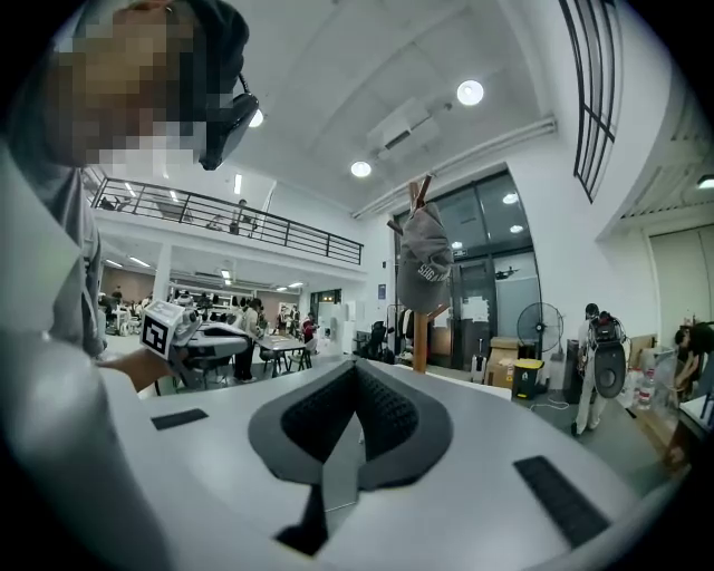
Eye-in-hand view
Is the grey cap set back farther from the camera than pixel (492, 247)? nope
